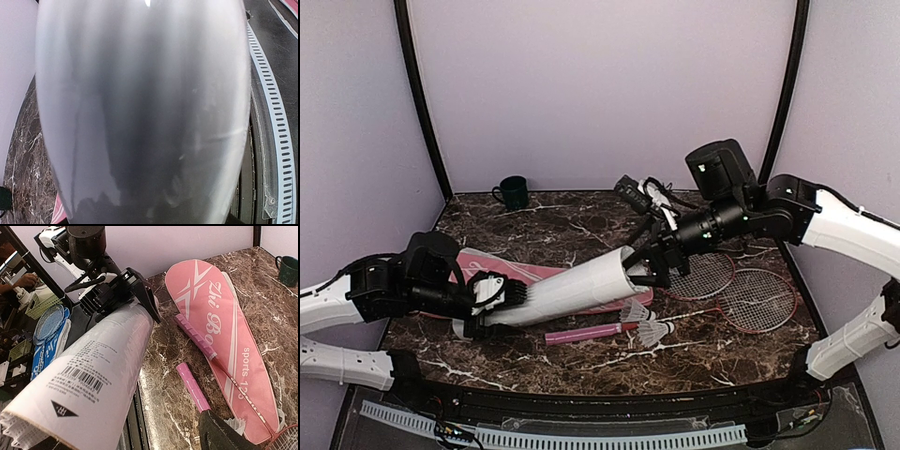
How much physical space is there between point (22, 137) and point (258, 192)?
65.7 centimetres

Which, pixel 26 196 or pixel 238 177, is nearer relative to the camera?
pixel 238 177

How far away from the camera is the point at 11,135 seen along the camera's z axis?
488 millimetres

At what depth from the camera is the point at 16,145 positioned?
1.421ft

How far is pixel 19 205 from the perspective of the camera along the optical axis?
32.8 cm

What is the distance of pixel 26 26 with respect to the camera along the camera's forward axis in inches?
21.26

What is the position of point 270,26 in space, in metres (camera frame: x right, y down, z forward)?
(0.352, -0.242, 0.306)

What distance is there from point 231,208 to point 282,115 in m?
0.19

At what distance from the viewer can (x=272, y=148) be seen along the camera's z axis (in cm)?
21.0

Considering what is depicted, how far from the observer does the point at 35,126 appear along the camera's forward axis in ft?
1.41

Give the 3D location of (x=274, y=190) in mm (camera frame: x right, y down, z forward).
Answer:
(213, 128, 180)

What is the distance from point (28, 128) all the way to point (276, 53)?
0.75m

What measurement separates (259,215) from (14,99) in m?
0.84

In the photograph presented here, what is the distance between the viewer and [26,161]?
38.5cm

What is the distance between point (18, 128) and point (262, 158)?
2.368 feet

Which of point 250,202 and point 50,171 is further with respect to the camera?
point 50,171

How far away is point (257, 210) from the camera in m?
0.18

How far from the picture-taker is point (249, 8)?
35.6 cm

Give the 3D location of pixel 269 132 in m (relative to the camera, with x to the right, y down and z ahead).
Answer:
(0.221, 0.036, 0.222)

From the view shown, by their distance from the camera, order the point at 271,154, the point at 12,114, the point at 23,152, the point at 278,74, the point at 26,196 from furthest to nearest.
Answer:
the point at 12,114, the point at 23,152, the point at 26,196, the point at 278,74, the point at 271,154

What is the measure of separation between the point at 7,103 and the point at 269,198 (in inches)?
33.06

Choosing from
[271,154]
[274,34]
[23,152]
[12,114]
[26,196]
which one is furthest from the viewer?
[12,114]

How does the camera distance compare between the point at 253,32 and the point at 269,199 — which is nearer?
the point at 269,199
